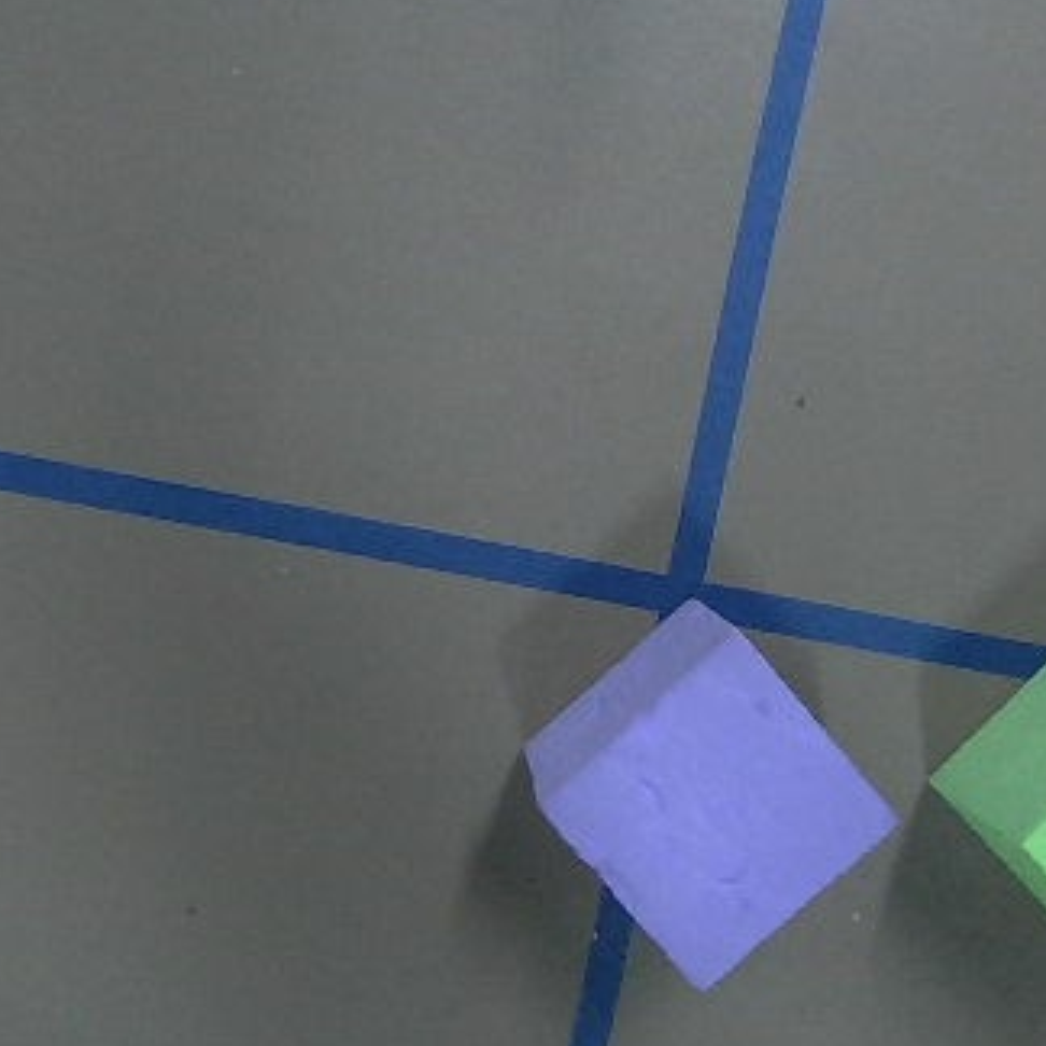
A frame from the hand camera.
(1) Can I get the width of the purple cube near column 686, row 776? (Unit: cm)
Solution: 6.0 cm
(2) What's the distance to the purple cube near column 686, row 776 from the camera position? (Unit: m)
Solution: 0.336 m
